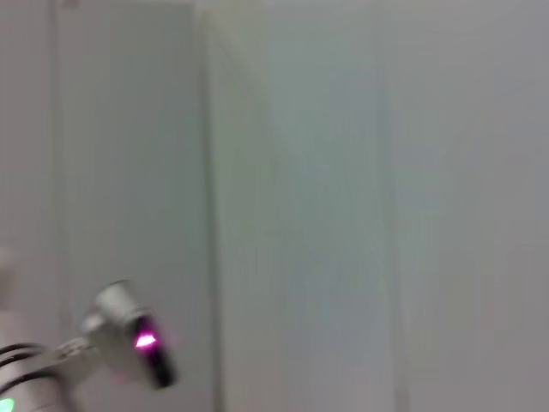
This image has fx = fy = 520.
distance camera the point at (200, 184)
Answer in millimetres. 1322mm
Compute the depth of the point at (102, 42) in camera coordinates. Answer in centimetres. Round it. 133cm
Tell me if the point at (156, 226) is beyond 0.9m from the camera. Yep
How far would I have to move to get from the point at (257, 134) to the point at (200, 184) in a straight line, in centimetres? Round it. 40cm
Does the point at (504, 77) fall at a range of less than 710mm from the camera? Yep
